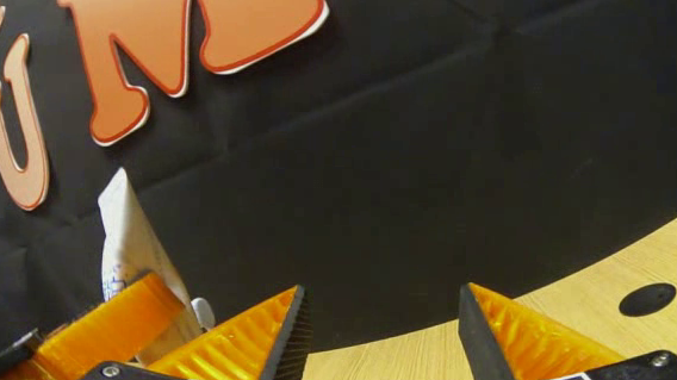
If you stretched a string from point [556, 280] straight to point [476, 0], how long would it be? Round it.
36 cm
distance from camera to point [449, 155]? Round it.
36 cm
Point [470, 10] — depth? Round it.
31 cm
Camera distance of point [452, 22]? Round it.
32 cm
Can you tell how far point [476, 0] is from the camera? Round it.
31 cm
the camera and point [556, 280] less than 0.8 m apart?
yep
